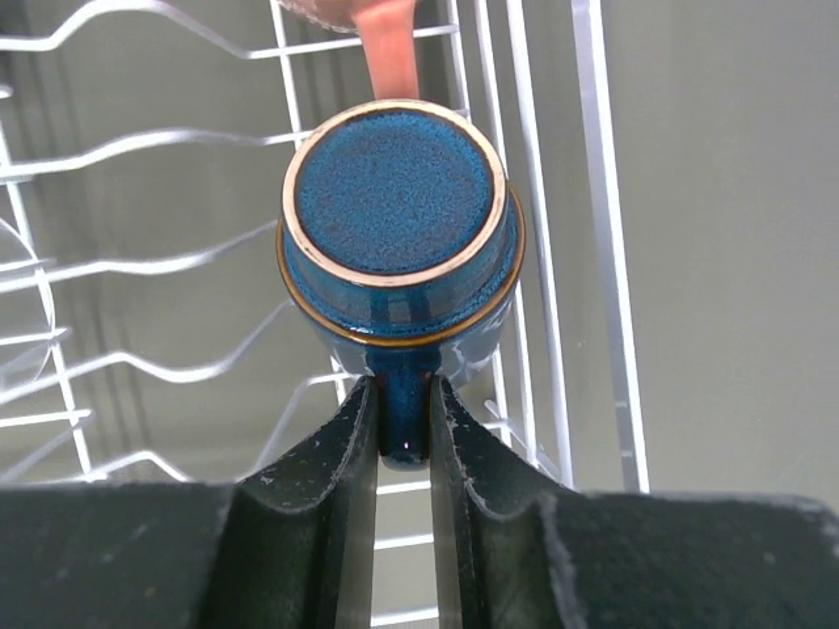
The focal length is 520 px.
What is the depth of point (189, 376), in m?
0.220
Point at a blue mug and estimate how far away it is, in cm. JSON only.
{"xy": [400, 232], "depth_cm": 12.0}
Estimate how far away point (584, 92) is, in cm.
20.3
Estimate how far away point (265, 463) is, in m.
0.224
